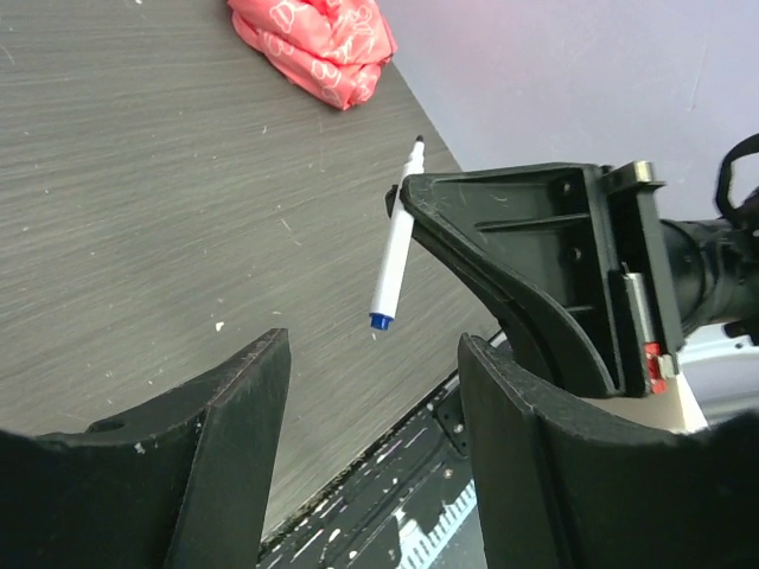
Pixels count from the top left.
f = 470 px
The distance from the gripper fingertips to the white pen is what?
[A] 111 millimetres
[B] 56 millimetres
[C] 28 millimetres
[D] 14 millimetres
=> C
